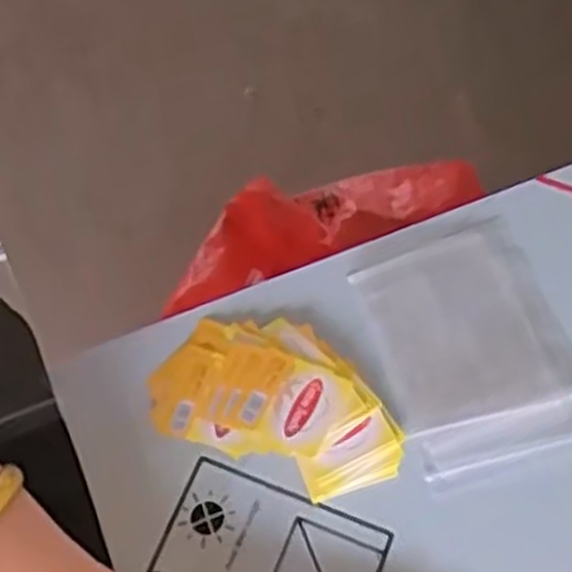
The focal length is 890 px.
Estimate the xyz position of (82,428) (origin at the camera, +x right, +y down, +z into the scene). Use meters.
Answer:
(-0.090, 0.063, 0.397)

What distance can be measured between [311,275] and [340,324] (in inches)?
1.20

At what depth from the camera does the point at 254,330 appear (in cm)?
40.7

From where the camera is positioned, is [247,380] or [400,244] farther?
[400,244]

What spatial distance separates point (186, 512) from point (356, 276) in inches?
5.29

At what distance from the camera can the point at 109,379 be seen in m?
0.40

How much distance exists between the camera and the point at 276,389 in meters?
0.39

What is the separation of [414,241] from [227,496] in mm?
152

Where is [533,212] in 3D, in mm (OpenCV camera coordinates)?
(122, -36, 434)

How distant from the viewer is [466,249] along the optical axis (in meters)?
0.43

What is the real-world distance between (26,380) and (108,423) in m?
0.04

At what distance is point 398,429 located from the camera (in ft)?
1.25

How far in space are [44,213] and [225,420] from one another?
0.81 meters

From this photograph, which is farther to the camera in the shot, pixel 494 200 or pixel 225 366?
pixel 494 200

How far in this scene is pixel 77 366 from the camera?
40.2 centimetres

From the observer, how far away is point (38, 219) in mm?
1106

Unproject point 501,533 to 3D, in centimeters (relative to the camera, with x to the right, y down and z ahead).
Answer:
(9.0, 10.4, 36.6)

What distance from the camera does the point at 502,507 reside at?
37.0 centimetres

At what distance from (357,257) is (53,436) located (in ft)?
0.53

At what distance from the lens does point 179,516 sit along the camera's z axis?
0.38m
